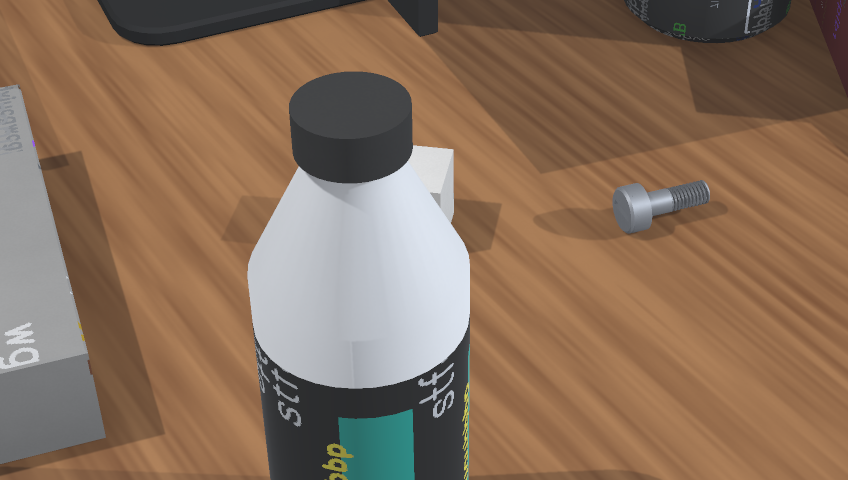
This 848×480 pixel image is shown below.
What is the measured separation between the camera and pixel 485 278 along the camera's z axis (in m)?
0.56

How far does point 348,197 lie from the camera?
1.174ft

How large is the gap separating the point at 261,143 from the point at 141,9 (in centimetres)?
12.1

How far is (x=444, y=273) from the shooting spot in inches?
14.72

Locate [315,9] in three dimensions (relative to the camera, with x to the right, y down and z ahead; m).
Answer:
(-0.054, -0.114, 0.724)

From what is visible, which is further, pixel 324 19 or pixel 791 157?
pixel 324 19

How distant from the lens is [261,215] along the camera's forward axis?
23.53 inches

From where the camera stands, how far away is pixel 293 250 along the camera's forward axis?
1.203 ft

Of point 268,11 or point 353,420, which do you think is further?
point 268,11

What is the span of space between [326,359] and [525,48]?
1.167 ft

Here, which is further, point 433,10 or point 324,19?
point 324,19

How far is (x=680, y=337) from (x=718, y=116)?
14.9cm

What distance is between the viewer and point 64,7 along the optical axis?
734 millimetres

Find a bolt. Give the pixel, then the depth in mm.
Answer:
(654, 203), 580 mm

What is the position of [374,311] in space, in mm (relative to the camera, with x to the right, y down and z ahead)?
(-12, 18, 364)

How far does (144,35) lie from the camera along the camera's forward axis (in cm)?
69.8

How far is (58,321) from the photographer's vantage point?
486 millimetres

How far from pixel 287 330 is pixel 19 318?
0.15 metres
